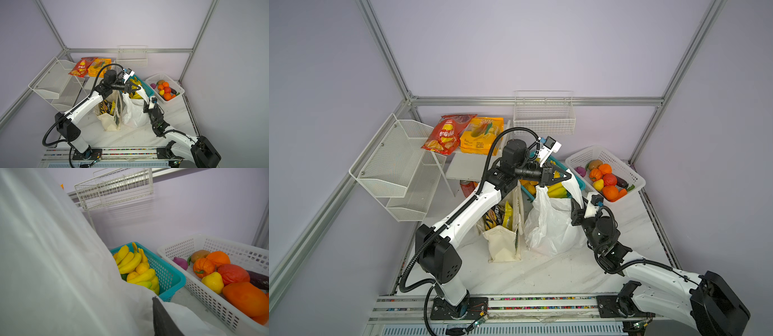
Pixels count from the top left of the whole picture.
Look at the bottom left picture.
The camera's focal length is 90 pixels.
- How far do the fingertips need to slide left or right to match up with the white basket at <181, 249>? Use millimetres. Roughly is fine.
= 244 right
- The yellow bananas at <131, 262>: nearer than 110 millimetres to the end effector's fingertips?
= no
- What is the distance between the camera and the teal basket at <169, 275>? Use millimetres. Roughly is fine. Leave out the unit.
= 313
